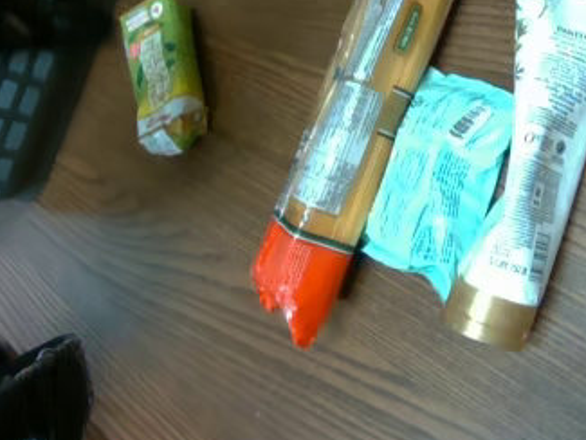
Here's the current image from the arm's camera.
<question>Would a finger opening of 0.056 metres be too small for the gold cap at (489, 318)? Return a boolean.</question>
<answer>False</answer>
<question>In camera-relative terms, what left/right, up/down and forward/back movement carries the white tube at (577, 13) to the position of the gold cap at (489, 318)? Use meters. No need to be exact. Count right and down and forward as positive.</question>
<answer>[-0.05, 0.16, -0.01]</answer>
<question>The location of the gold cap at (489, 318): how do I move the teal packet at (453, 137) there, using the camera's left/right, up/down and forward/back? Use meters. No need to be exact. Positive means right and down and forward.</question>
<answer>[0.01, 0.09, -0.05]</answer>
